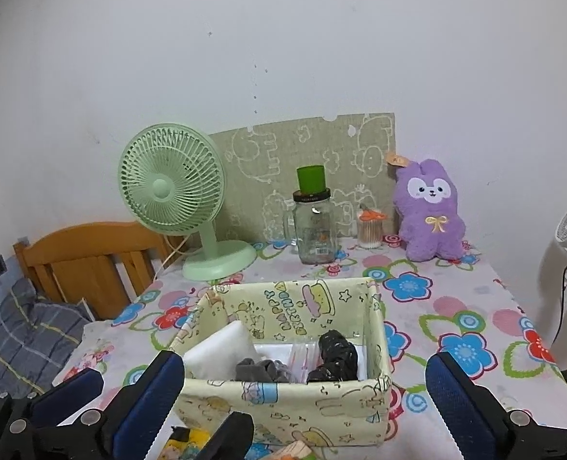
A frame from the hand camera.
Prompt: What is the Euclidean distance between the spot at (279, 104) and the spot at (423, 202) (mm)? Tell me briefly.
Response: Roughly 369 millimeters in a straight line.

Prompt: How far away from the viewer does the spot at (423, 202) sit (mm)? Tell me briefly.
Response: I'd say 526 millimeters.

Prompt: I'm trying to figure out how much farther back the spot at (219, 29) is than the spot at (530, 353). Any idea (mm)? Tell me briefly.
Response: Depth difference is 325 millimeters.

